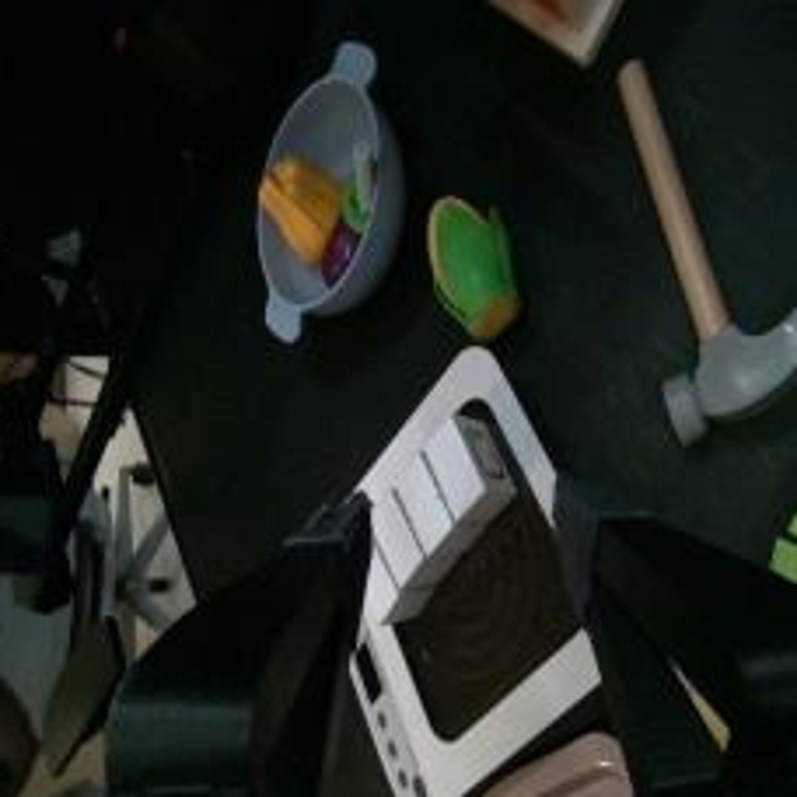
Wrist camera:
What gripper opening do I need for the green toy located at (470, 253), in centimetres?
4.3
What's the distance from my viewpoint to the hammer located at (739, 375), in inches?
9.6
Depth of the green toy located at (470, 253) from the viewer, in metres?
0.315
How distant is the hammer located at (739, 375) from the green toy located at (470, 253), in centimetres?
14.8
